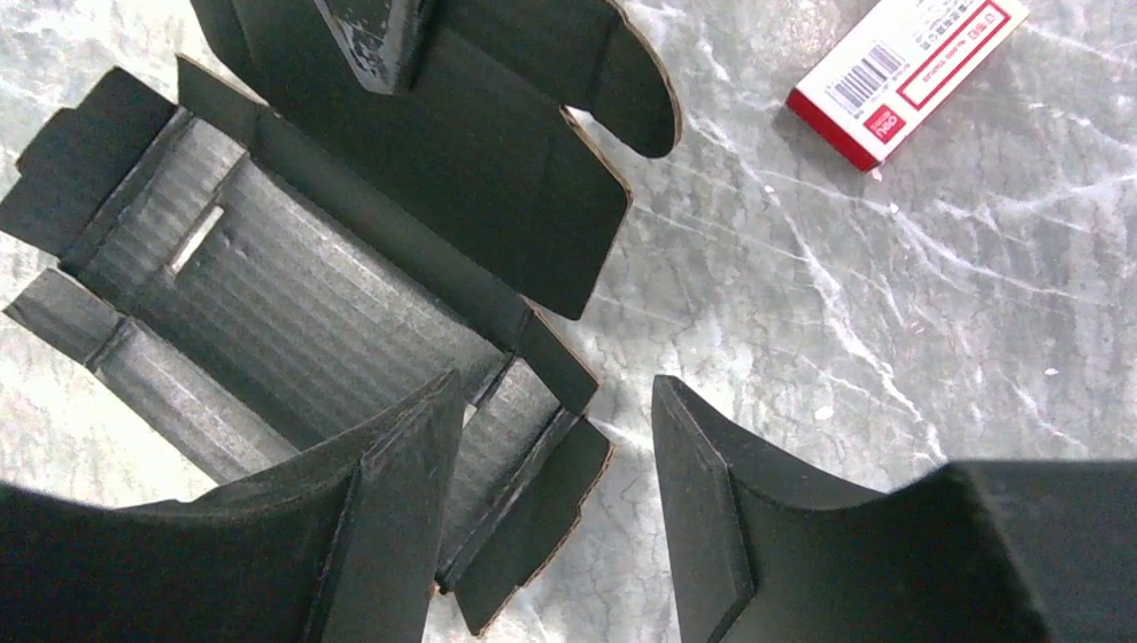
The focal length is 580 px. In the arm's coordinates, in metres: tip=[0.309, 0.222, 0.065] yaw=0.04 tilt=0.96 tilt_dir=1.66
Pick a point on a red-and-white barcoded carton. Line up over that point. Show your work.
Red-and-white barcoded carton: pixel (917, 46)
Going straight down, the gripper lands at: (572, 386)
Error right in the image ~ 0.114 m
Error up in the image ~ 0.111 m
Image right, in the arm's axes = (cos(yaw), sin(yaw)) = (cos(0.04), sin(0.04)) = (0.999, 0.040)
Image up, in the arm's axes = (-sin(yaw), cos(yaw)) = (-0.040, 0.999)
Move = error right * image right + error up * image up = 0.114 * (0.999, 0.040) + 0.111 * (-0.040, 0.999) = (0.109, 0.115) m
Goal = tip + move = (0.309, 0.222) + (0.109, 0.115) = (0.418, 0.337) m
Distance to move = sqrt(0.109**2 + 0.115**2) = 0.158 m
Lined up before the move (within 0.02 m)? 0.158 >= 0.02, so no
